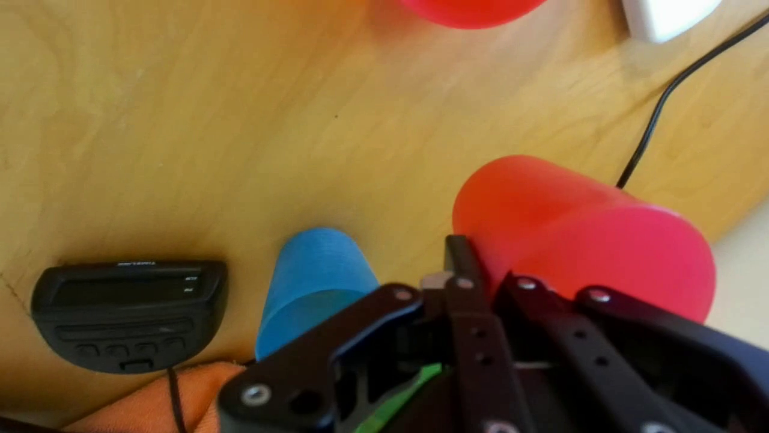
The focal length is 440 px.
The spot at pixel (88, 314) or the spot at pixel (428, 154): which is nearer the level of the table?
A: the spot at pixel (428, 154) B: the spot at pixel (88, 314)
A
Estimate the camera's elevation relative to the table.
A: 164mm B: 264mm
B
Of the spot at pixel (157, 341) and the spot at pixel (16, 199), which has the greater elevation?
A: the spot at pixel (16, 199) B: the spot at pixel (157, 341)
B
